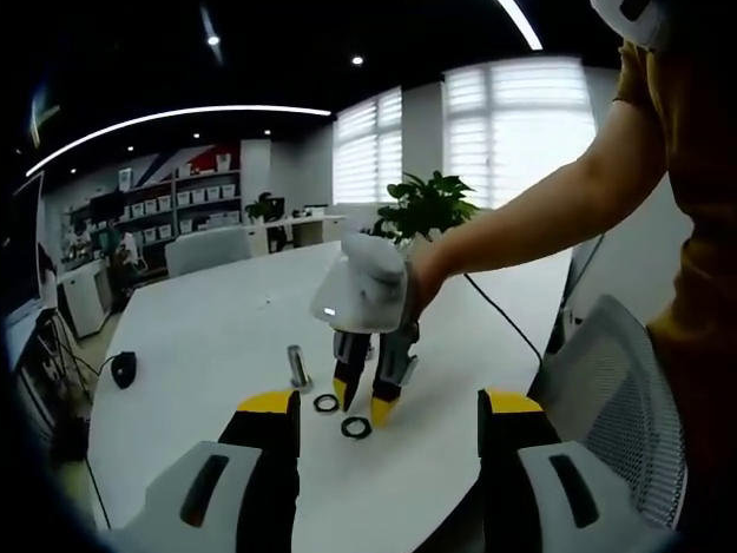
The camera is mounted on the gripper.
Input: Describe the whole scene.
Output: A person in a yellow-brown top reaches over a white table with a hand-held gripper, near two dark rings and a metal cylinder. Behind the table are a leafy plant, windows with blinds, and shelves holding white bins. The jaws of the camera's own gripper, with yellow tips, show at the bottom.
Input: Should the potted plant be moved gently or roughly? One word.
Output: Gently
Input: So how far away from us is the upright bolt seen at x=298, y=367 in this picture? No need to be exact. Say it as you would aloud.
Output: thirty centimetres
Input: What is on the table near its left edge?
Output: A black computer mouse
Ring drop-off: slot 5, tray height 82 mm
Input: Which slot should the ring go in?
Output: Slot 5
